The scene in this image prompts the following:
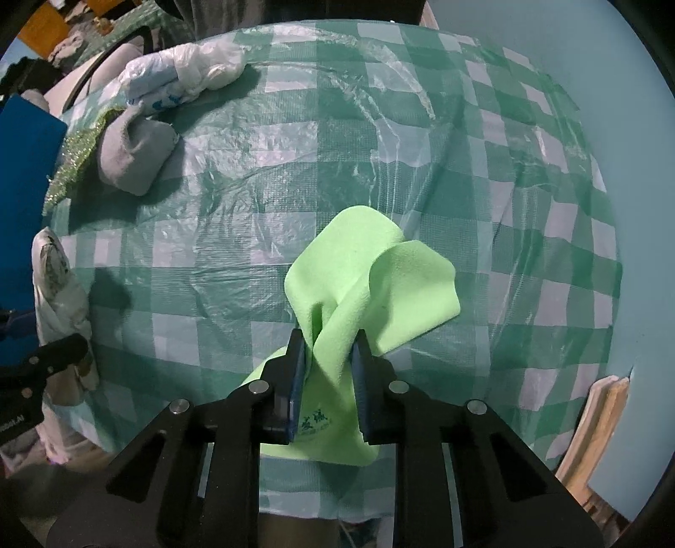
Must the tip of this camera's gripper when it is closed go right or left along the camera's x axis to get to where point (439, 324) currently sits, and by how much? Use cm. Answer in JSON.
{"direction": "right", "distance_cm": 5.7}

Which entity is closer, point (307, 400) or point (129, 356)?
point (307, 400)

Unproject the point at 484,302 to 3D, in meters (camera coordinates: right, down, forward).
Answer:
(0.089, 0.016, 0.126)

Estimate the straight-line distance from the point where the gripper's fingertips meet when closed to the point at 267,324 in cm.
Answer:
3.4

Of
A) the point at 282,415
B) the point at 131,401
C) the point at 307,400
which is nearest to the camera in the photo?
the point at 282,415

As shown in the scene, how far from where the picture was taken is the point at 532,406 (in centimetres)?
12.0

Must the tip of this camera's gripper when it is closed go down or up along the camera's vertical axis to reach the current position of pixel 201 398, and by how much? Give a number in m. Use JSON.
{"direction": "down", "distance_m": 0.040}

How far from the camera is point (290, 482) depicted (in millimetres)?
128

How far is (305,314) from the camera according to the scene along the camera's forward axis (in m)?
0.117

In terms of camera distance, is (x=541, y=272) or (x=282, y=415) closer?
(x=282, y=415)

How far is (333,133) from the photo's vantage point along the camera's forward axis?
0.137m

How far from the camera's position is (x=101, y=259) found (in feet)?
0.469

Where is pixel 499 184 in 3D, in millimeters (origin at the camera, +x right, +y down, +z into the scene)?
(108, -56, 129)

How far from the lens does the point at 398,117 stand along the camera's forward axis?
0.136 meters

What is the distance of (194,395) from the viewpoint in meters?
0.134

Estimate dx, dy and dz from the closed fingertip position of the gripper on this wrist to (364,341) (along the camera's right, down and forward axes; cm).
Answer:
(1.5, -0.8, -2.4)

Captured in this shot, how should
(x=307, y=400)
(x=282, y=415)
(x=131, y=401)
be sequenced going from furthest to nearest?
(x=131, y=401)
(x=307, y=400)
(x=282, y=415)

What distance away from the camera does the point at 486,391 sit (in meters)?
0.123

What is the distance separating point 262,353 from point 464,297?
0.114 metres

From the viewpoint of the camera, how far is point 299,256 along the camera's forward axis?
132 millimetres

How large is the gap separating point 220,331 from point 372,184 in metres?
0.117

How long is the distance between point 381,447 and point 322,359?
74 mm

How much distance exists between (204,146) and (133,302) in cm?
11.4

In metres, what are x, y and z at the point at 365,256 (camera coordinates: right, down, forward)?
(0.019, -0.008, 0.124)

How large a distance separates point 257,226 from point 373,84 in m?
0.122

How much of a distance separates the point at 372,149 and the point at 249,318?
117mm
